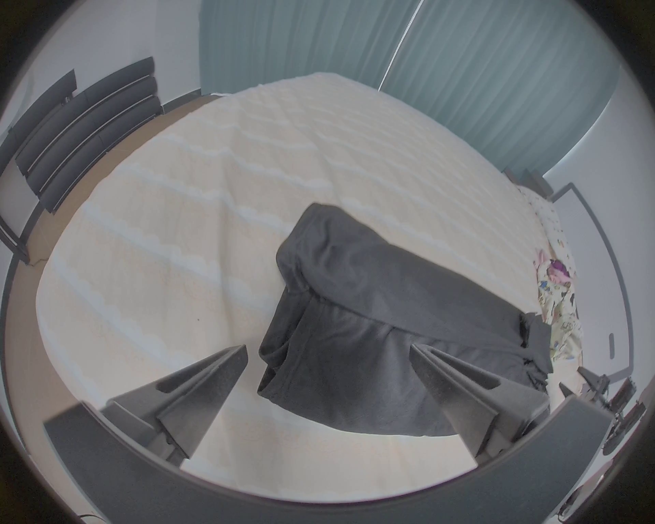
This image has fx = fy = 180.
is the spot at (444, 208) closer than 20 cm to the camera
no
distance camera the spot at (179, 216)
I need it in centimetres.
14.5
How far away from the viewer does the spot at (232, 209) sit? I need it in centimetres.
16.4
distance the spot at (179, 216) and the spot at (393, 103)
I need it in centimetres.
99.0
